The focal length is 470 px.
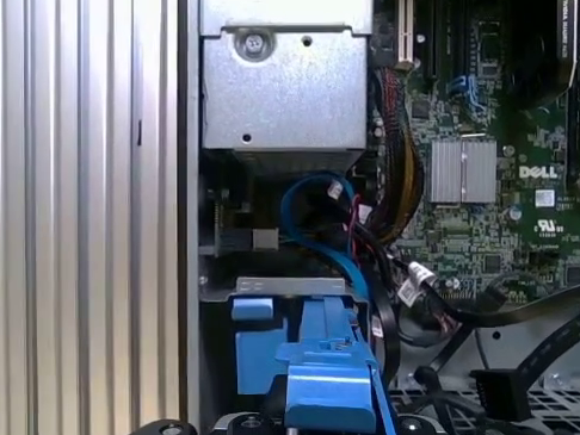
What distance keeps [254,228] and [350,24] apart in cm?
10.9

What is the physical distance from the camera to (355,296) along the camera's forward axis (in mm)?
211

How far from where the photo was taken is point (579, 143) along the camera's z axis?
0.31m

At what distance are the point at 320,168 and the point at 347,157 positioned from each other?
0.03m

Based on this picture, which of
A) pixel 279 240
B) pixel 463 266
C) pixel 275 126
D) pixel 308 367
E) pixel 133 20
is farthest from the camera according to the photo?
pixel 133 20

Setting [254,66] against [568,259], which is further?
[568,259]

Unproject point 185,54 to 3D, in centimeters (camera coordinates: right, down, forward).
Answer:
(-3.9, -6.0, 17.8)

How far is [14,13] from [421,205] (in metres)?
0.33

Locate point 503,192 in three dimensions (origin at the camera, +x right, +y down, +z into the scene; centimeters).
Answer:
(14.6, -1.7, 32.5)

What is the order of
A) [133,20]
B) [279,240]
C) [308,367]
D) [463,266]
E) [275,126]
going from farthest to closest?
[133,20], [463,266], [279,240], [275,126], [308,367]

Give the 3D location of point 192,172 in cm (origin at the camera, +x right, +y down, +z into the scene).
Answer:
(-3.6, -1.7, 17.7)

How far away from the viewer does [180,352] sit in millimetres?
178

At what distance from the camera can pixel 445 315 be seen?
0.32 meters

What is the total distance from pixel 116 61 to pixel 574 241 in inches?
13.82

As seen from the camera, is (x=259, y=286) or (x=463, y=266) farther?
(x=463, y=266)

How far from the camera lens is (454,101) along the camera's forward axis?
1.070 ft

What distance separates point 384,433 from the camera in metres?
0.11

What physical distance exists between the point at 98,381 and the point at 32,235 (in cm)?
11.9

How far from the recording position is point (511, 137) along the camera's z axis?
0.33 metres

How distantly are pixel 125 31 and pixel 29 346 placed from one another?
24.5 cm

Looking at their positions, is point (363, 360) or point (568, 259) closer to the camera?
point (363, 360)

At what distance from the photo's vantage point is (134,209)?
348mm

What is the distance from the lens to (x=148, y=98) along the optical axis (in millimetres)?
350
